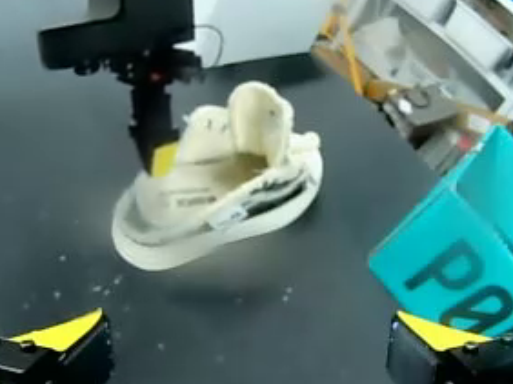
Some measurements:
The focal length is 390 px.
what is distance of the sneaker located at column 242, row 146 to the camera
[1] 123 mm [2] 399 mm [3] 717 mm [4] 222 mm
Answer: 2
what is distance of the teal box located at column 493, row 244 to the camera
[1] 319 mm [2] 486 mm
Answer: 1
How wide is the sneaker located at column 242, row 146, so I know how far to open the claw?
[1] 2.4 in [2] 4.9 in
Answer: 2
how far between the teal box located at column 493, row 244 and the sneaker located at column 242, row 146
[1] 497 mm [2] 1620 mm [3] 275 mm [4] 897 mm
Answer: 3
